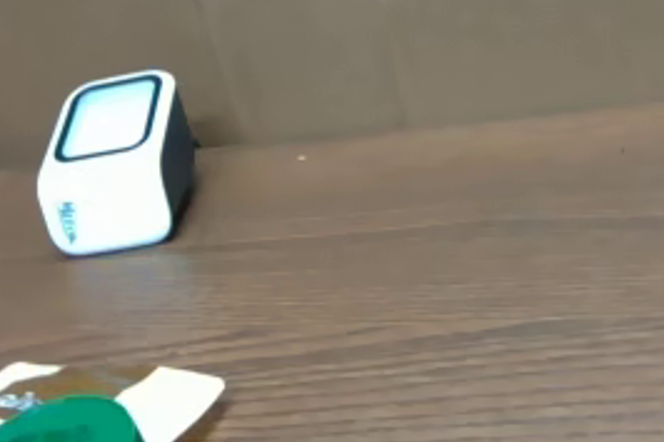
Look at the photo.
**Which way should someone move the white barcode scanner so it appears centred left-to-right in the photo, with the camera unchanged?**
right

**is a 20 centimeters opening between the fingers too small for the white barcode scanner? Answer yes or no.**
No

